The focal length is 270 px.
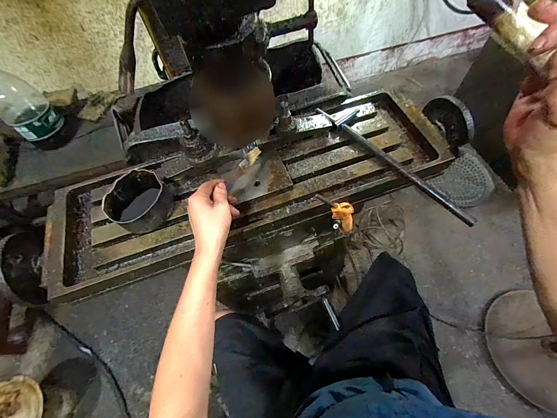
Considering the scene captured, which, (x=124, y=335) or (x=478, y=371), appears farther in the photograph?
(x=124, y=335)

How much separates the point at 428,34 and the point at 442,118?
155.1cm

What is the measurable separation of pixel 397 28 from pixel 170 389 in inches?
83.80

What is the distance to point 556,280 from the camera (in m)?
0.288

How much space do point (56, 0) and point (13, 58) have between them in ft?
1.242

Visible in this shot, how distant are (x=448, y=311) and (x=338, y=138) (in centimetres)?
112.6

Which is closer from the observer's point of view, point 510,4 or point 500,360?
point 510,4

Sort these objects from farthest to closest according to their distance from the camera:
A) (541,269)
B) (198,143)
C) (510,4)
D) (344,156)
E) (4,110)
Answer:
(4,110) → (344,156) → (198,143) → (541,269) → (510,4)

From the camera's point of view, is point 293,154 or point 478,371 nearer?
point 293,154

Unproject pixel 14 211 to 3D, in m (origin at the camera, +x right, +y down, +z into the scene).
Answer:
(-1.325, 0.013, 1.357)

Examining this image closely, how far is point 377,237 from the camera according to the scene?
1.379 meters

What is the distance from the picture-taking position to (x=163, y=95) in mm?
700

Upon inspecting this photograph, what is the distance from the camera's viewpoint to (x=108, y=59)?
138.1cm

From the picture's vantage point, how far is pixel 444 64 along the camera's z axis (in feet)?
6.360

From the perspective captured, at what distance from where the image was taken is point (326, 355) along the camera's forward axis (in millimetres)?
558

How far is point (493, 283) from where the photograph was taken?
128.5cm

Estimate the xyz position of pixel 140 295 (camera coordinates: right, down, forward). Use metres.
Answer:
(-0.696, 0.437, 1.365)

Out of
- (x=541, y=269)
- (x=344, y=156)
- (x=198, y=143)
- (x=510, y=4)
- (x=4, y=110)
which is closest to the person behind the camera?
(x=510, y=4)

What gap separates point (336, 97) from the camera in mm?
634

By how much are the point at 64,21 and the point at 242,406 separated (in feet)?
5.463

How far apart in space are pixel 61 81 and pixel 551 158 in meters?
1.910

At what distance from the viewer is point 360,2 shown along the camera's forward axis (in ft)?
4.972

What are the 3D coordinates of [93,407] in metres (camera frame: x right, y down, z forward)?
(-0.766, 0.821, 1.120)
